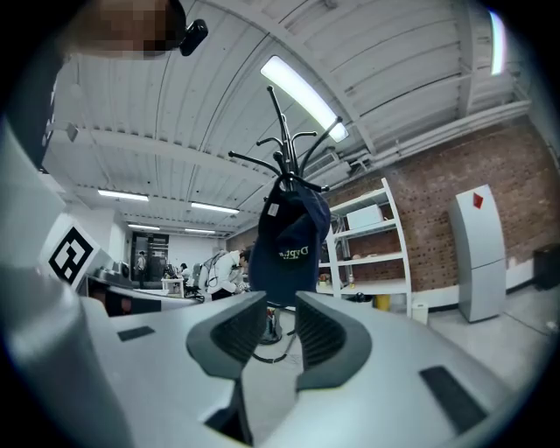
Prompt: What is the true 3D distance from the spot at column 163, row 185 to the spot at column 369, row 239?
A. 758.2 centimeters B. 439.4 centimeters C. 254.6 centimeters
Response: B. 439.4 centimeters

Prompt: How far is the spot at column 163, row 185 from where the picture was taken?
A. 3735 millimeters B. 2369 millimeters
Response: B. 2369 millimeters

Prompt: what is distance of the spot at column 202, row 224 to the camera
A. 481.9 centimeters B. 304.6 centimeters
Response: A. 481.9 centimeters

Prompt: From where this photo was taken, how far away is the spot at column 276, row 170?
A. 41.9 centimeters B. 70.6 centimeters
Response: A. 41.9 centimeters

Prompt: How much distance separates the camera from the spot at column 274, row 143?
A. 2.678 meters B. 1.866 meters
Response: B. 1.866 meters

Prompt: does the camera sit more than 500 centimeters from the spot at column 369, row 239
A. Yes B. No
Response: B. No

